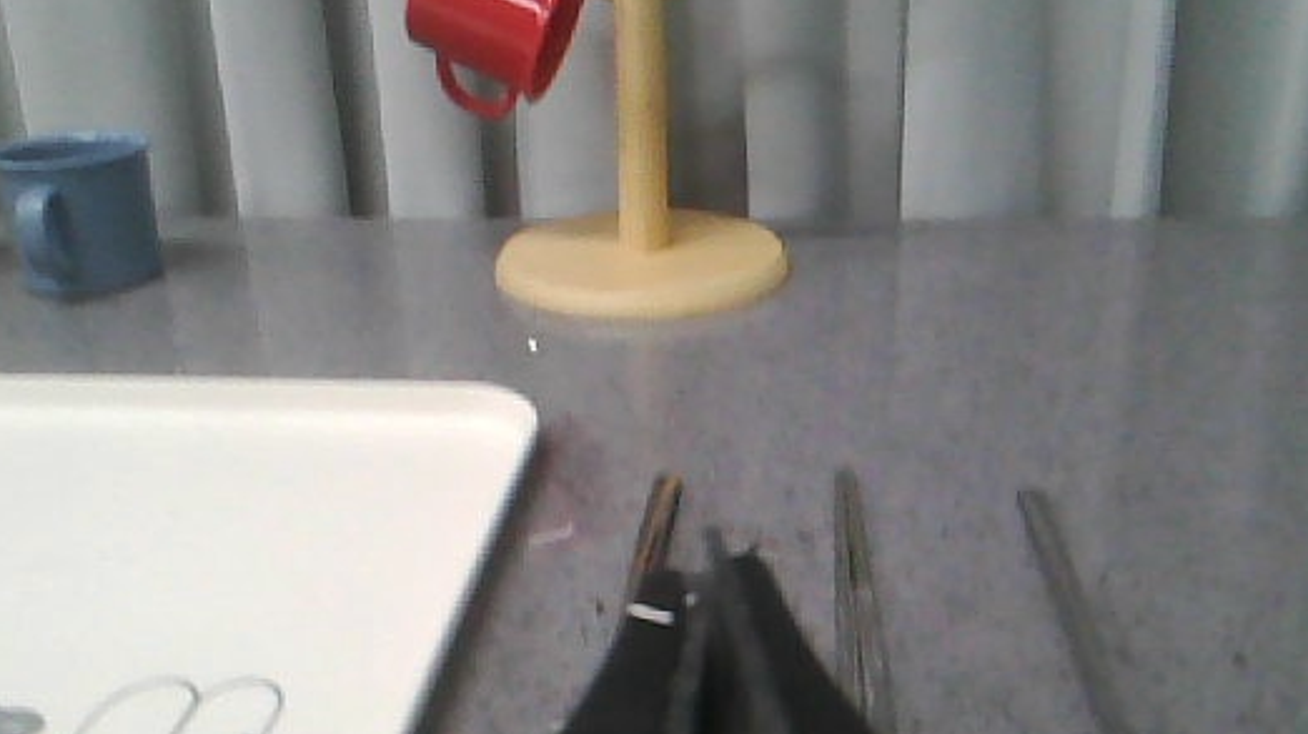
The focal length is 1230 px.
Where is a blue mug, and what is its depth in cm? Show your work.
Location: (78, 194)
Endpoints: (63, 133), (83, 294)
Apparent size = √((83 - 63)² + (294 - 133)²) = 162 px
Physical size ≈ 8.6 cm
Distance = focal length · physical size / apparent size = 1230 · 8.6 / 162 = 65.3 cm
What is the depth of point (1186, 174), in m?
0.715
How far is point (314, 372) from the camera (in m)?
0.520
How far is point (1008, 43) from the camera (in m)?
0.679
